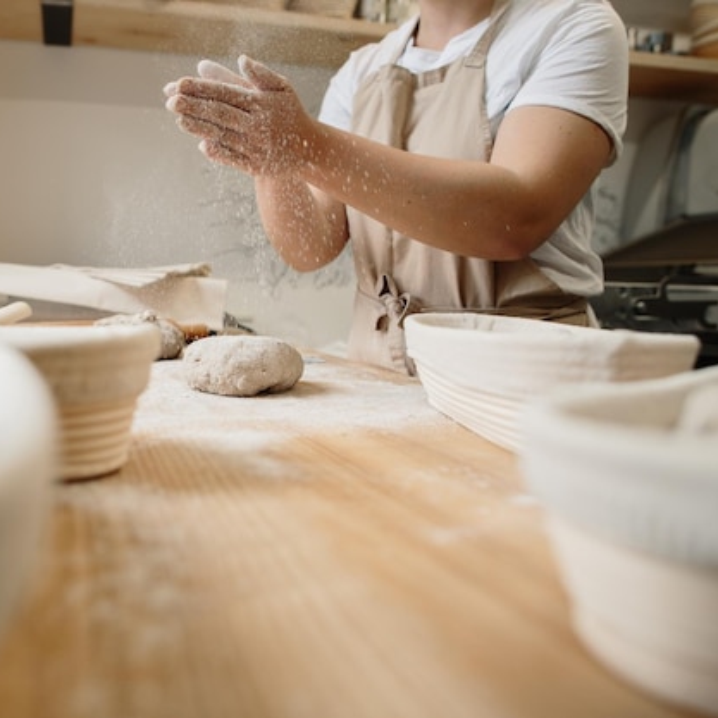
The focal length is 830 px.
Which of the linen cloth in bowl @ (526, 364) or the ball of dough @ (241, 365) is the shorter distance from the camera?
The linen cloth in bowl.
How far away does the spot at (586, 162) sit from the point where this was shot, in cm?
121.5 centimeters.
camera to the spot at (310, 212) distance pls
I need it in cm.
159.0 centimeters.
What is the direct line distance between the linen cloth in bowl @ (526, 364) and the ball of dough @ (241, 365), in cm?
38.9 centimeters.
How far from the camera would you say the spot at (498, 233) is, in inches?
47.1 inches.
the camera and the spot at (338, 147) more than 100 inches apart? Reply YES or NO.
NO.
